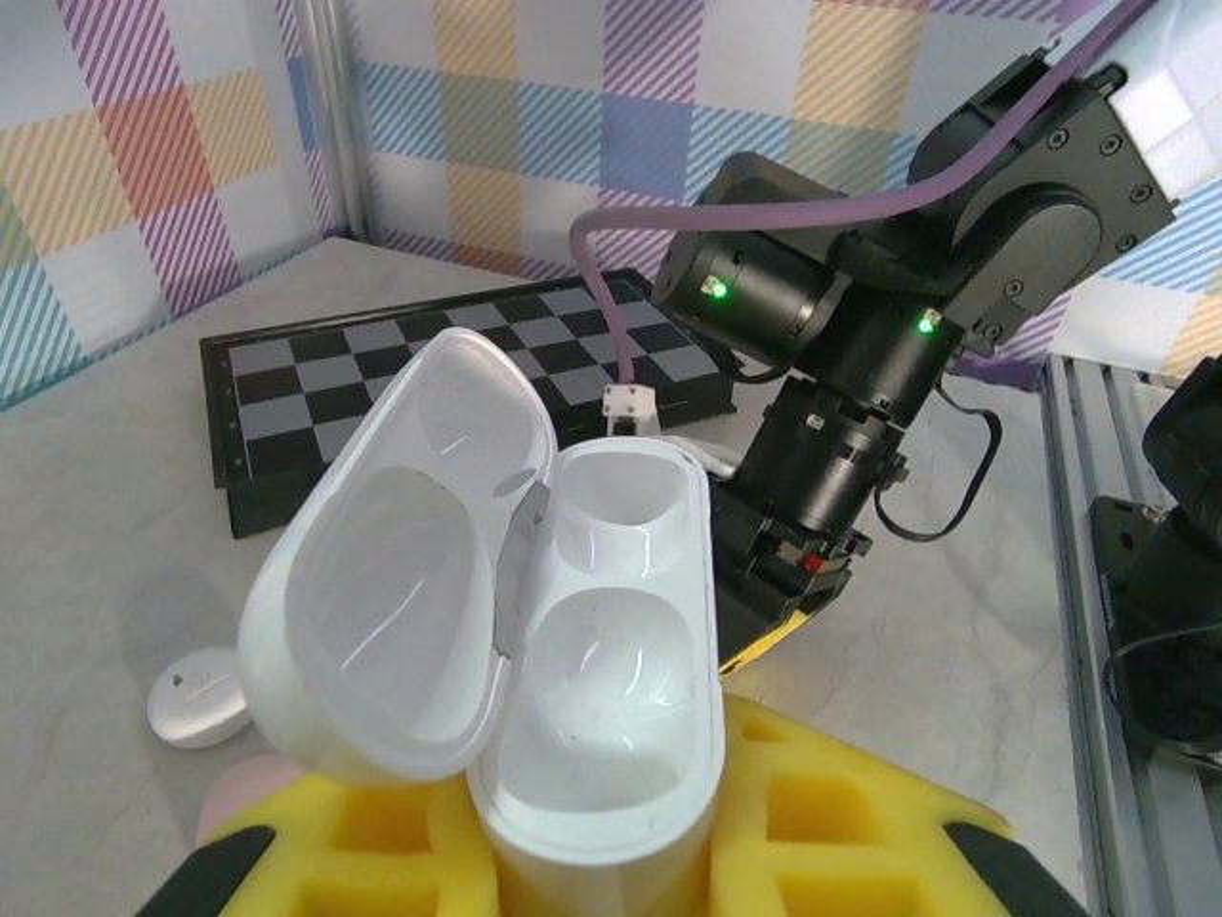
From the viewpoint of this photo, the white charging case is 69 mm away.
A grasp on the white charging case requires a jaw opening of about 39 mm.
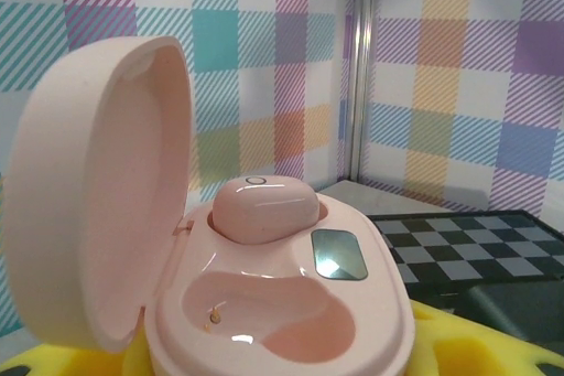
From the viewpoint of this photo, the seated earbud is 81 mm away.
